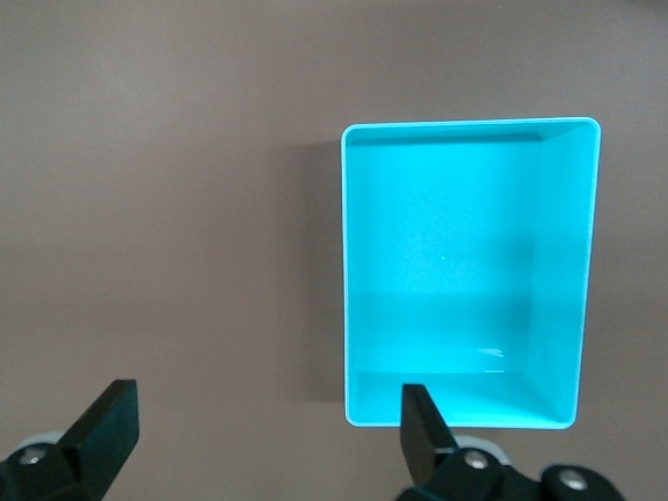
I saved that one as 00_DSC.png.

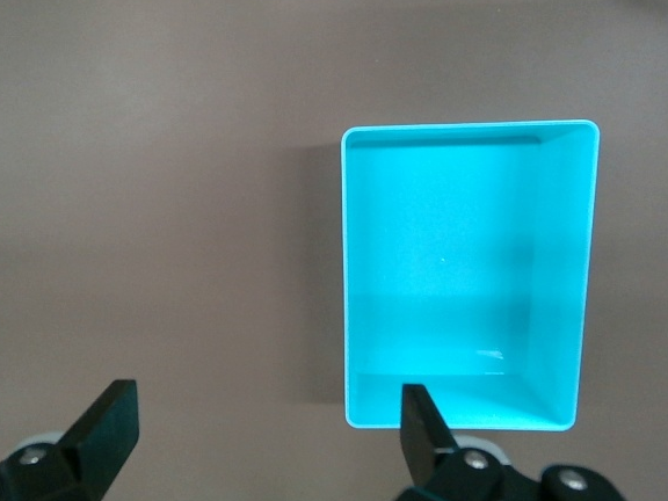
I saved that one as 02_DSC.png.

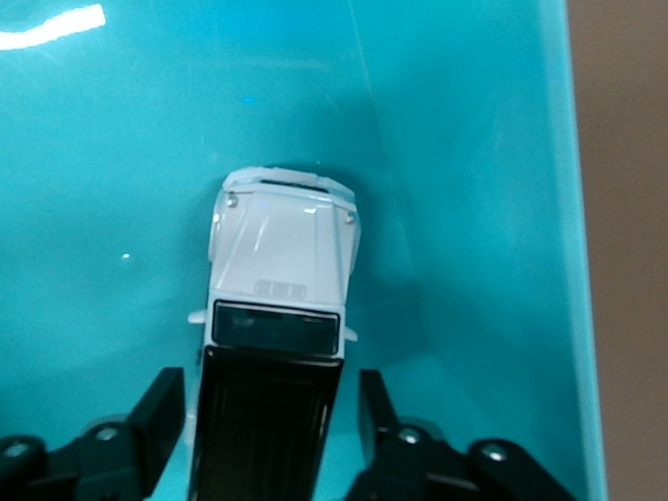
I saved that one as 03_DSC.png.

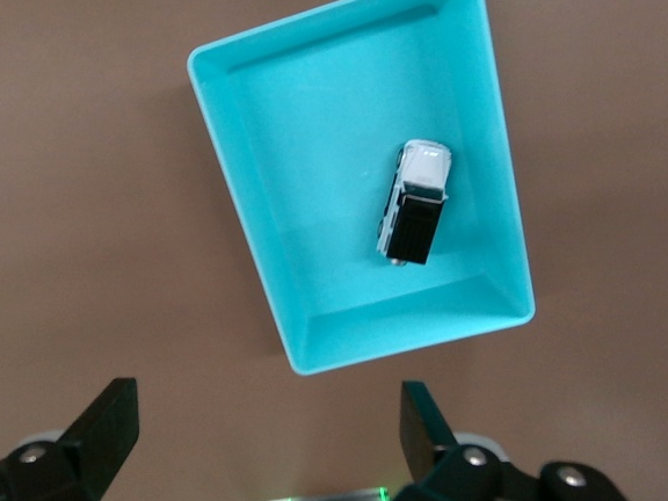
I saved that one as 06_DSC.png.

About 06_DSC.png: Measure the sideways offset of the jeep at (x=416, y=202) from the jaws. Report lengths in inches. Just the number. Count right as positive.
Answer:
5.0
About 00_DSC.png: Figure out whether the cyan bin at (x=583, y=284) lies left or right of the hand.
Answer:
right
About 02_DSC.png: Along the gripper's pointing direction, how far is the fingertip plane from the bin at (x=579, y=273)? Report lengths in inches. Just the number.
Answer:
11.6
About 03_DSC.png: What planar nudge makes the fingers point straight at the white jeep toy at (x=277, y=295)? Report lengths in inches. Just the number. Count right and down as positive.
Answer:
0.1, -1.6
